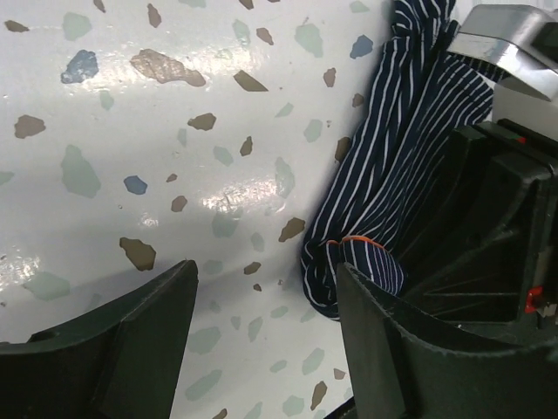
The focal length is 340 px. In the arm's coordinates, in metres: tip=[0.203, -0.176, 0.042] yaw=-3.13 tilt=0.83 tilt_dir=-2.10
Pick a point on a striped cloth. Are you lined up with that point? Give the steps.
Striped cloth: at (429, 91)
Going straight down, the gripper lands at: (235, 249)
Error right in the picture ≈ 0.122 m
Error up in the picture ≈ 0.089 m
Picture right, in the arm's axes = (cos(yaw), sin(yaw)) = (cos(-3.13), sin(-3.13)) = (-1.000, -0.012)
Picture up, in the arm's axes = (-sin(yaw), cos(yaw)) = (0.012, -1.000)
Move = error right * picture right + error up * picture up = 0.122 * (-1.000, -0.012) + 0.089 * (0.012, -1.000) = (-0.121, -0.090) m
Goal = tip + move = (0.203, -0.176) + (-0.121, -0.090) = (0.082, -0.266) m
Length of the move = sqrt((-0.121)^2 + (-0.090)^2) = 0.151 m
Lined up (within 0.02 m)? 0.151 >= 0.02, so no
